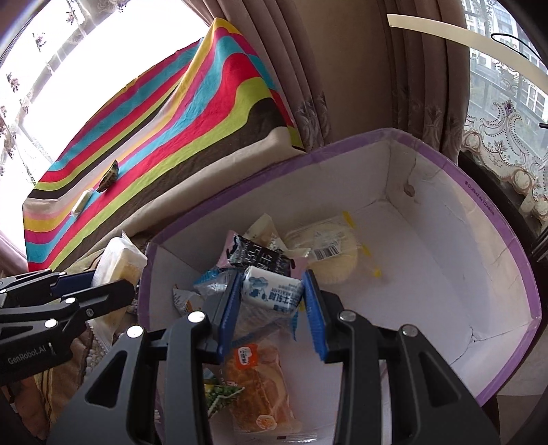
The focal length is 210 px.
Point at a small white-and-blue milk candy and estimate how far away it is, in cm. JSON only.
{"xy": [271, 291], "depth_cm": 10.9}
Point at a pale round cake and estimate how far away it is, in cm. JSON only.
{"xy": [329, 253], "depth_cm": 20.7}
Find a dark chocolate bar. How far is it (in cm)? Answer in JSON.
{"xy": [260, 257], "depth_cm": 18.6}
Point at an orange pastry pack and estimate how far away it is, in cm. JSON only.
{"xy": [260, 387], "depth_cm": 15.2}
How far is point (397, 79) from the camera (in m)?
0.519
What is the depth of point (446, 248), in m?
0.177
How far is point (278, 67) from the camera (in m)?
0.434
